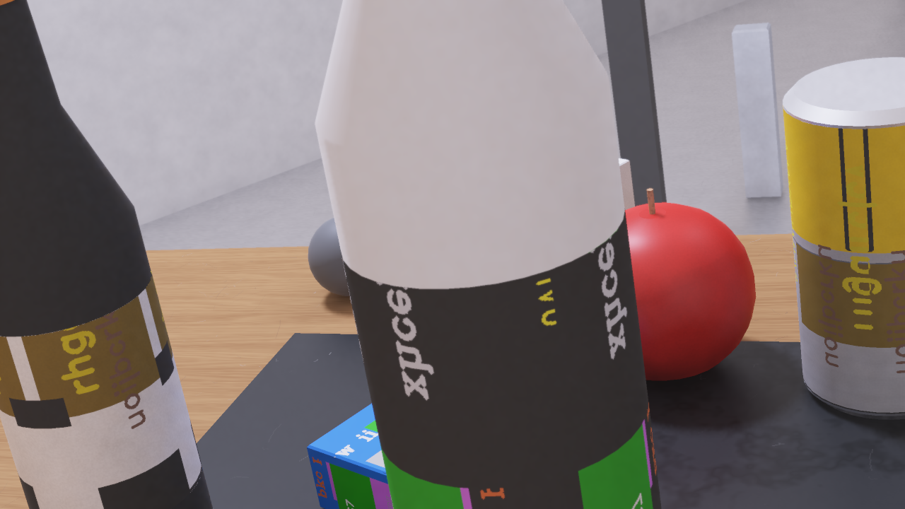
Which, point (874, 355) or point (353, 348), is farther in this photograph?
point (353, 348)

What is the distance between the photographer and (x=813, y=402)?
0.58m

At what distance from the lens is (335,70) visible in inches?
14.60

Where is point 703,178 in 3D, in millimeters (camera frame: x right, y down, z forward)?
(518, -157, 3111)

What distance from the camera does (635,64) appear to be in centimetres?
232.7

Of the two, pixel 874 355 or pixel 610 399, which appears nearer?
pixel 610 399

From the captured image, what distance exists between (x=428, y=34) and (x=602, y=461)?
0.12m

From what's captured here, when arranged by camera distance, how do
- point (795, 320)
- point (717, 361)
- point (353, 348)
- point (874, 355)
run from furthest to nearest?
point (353, 348)
point (795, 320)
point (717, 361)
point (874, 355)

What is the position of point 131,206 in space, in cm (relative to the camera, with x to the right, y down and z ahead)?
(-10.4, -1.5, 48.9)

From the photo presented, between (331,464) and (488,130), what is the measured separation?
231mm

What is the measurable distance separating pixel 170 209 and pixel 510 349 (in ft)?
10.23

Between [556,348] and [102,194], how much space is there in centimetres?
17.3

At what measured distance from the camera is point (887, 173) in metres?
0.52

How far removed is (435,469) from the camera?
1.291 feet

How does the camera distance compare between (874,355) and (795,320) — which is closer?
(874,355)

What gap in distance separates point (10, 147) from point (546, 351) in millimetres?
187

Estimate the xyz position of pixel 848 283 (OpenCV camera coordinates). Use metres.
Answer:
(0.142, 0.011, 0.540)

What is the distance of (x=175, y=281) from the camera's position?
0.79m

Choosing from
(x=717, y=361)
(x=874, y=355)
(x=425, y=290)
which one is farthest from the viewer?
(x=717, y=361)

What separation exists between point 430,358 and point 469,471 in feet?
0.11

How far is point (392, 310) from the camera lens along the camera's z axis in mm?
378

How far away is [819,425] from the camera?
56.4 centimetres

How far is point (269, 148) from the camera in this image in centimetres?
352.6
